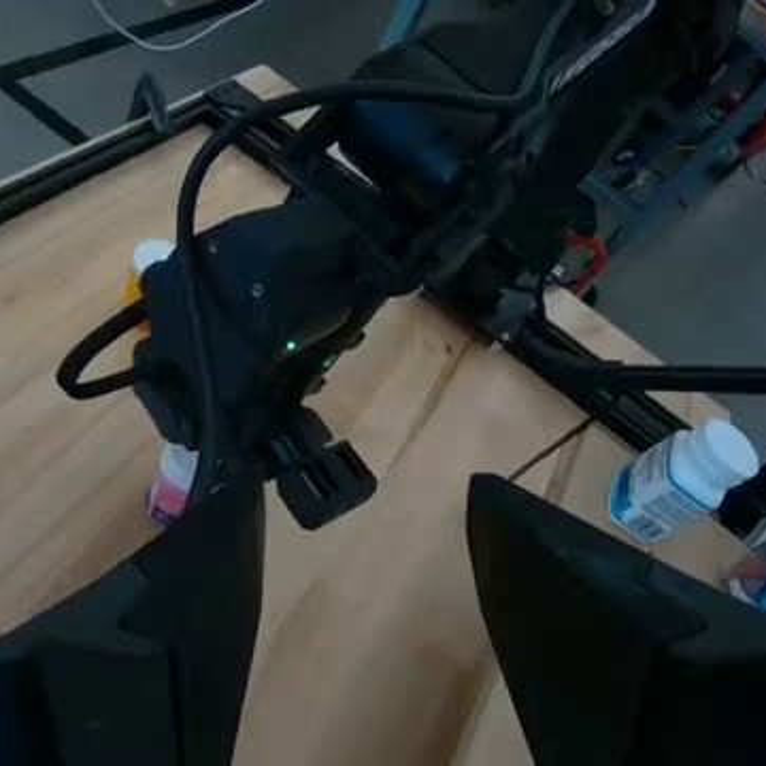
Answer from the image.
### Would the small white bottle @ column 671, row 486 appear on the right or left if this photo were shown unmirrored?
1. right 2. left
1.

### To blur out the small white bottle @ column 671, row 486 for privacy, which half of the image can stay sharp, left or right?
1. left 2. right
1.

